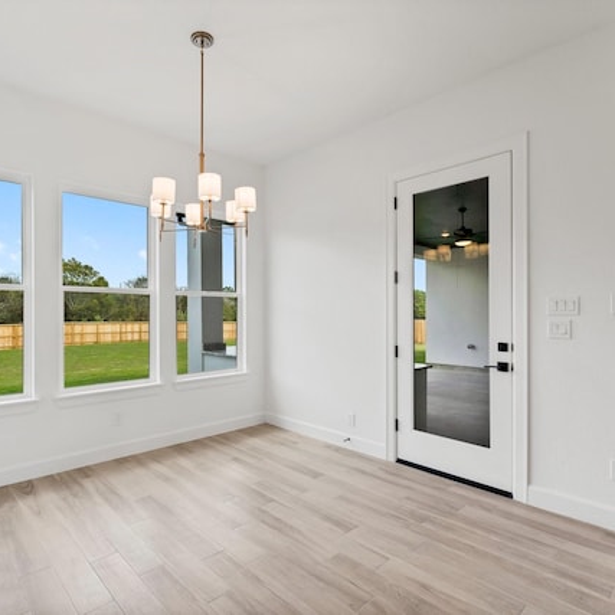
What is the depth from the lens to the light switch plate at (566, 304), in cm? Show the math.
Edge pixels: (547, 306), (580, 306)
True size across the line of sight ~ 21.6 cm
Size in pixels = 580 - 547 = 33 px
Focal length ~ 420 px
Depth = focal length * true size / size in pixels = 420 * 21.6 / 33 = 274.9 cm
